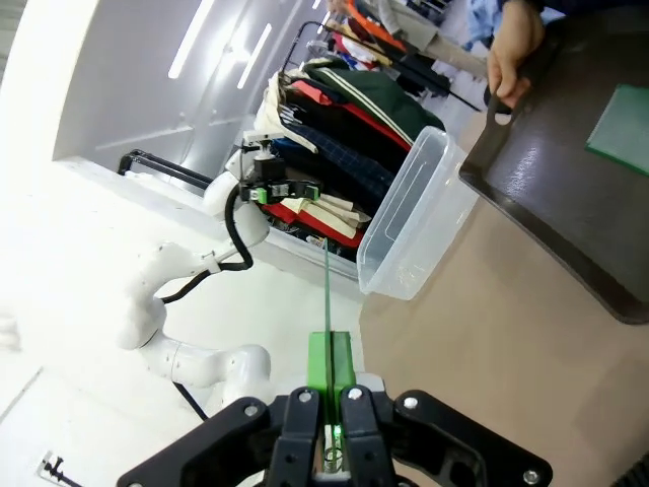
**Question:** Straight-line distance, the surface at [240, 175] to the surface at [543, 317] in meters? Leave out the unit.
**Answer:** 0.59

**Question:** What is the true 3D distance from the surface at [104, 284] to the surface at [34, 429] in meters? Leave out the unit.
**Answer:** 1.55

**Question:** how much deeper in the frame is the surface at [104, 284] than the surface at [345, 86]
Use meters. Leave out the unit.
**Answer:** 0.38

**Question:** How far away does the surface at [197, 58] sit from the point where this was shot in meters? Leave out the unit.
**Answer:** 3.07

